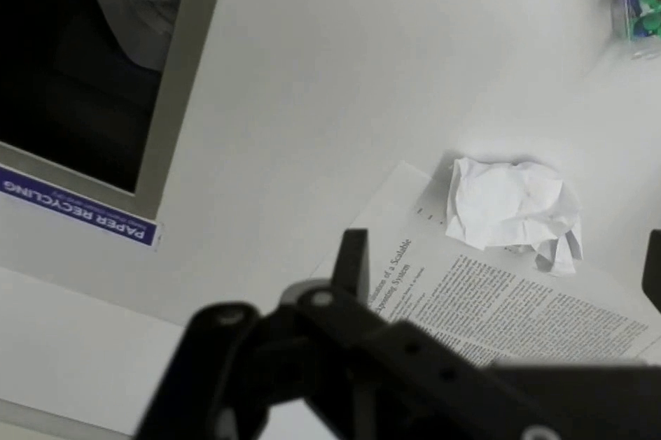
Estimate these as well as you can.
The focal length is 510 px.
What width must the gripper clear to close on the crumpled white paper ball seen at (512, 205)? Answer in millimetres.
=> 99 mm
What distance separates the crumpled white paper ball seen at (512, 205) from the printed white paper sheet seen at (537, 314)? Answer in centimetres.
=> 12.0 cm
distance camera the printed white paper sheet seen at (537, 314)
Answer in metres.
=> 0.426 m
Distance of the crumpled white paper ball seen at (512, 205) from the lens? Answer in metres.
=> 0.357 m
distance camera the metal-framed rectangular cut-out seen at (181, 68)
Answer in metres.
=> 0.311 m
